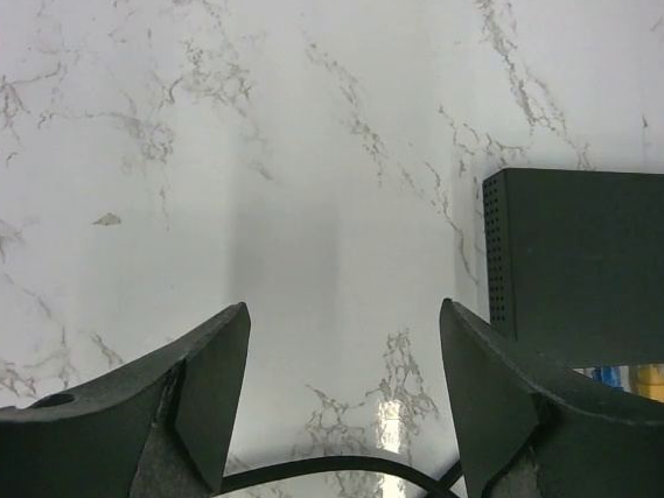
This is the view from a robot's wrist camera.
The spot at pixel column 477, row 388 lies at roughly 10.6 cm from the camera.
Of the spot at pixel column 119, row 458 and the spot at pixel column 165, row 77, nearest the camera position is the spot at pixel column 119, row 458.
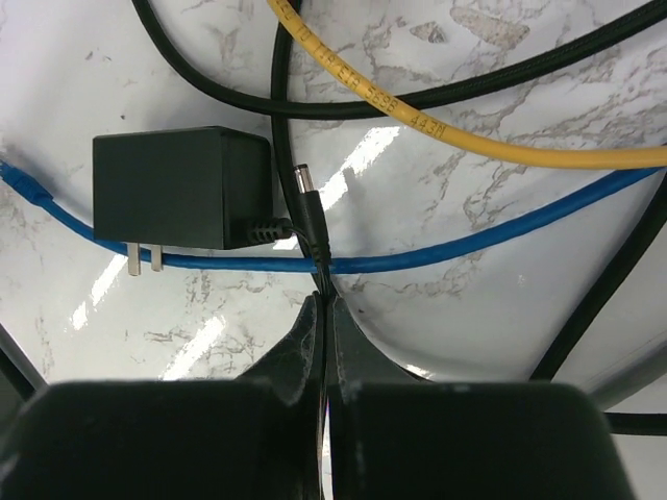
The spot at pixel column 163, row 195 lies at roughly 15.5 cm from the camera.
Of the spot at pixel column 299, row 372 and the spot at pixel column 107, row 475, nearest the camera position is the spot at pixel column 107, row 475.
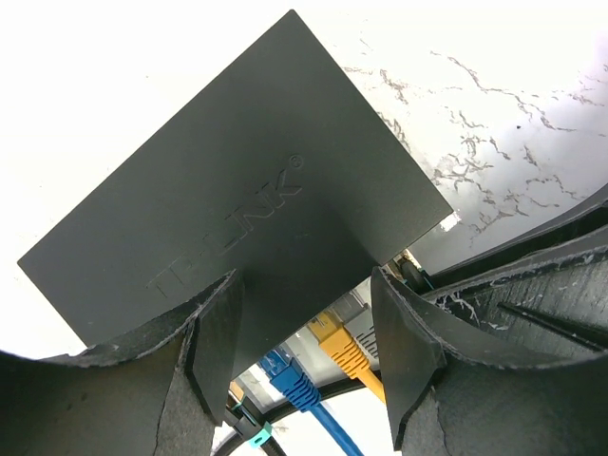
The spot at pixel column 193, row 382 lies at roughly 8.4 cm from the camera.
Of the spot at pixel column 60, row 16 and the spot at pixel column 431, row 438, nearest the camera position is the spot at pixel column 431, row 438.
